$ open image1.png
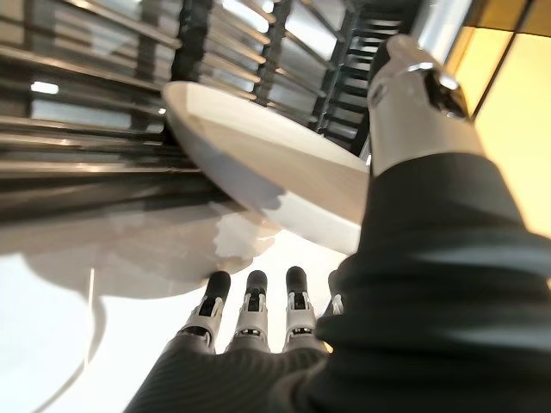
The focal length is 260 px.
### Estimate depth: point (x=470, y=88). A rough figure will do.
Approximately 362 millimeters

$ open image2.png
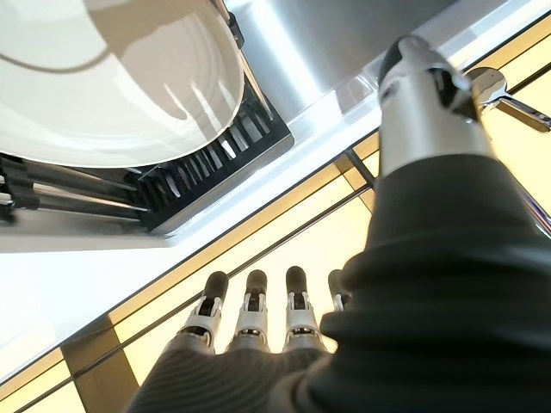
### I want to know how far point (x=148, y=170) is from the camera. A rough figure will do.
Approximately 319 millimeters

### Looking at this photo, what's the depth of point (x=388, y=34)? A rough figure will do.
Approximately 283 millimeters

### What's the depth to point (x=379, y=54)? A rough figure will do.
Approximately 284 millimeters

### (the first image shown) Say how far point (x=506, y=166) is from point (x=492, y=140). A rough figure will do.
Approximately 40 millimeters

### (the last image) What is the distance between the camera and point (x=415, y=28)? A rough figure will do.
Approximately 279 millimeters

